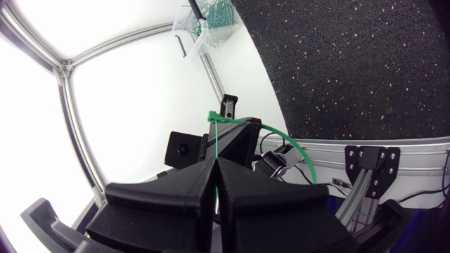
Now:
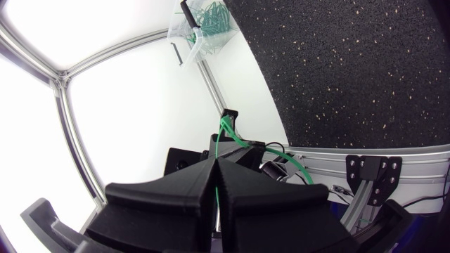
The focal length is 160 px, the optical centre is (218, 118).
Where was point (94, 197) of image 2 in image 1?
[93, 186]
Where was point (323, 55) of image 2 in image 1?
[323, 48]
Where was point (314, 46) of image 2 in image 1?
[315, 40]
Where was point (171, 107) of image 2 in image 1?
[173, 98]
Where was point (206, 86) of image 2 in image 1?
[208, 79]
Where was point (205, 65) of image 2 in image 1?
[208, 58]
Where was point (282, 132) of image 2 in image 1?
[282, 124]
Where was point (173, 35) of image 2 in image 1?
[177, 28]
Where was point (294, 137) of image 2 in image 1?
[294, 129]
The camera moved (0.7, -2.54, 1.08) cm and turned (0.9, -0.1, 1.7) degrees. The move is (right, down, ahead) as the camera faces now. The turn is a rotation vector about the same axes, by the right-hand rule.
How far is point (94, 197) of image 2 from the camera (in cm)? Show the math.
Same point in image 1: (93, 186)
Lens distortion: too large to triangulate
Depth ≈ 51.2 cm
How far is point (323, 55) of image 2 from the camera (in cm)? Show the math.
Same point in image 1: (323, 48)
Lens distortion: too large to triangulate
Depth ≈ 27.7 cm
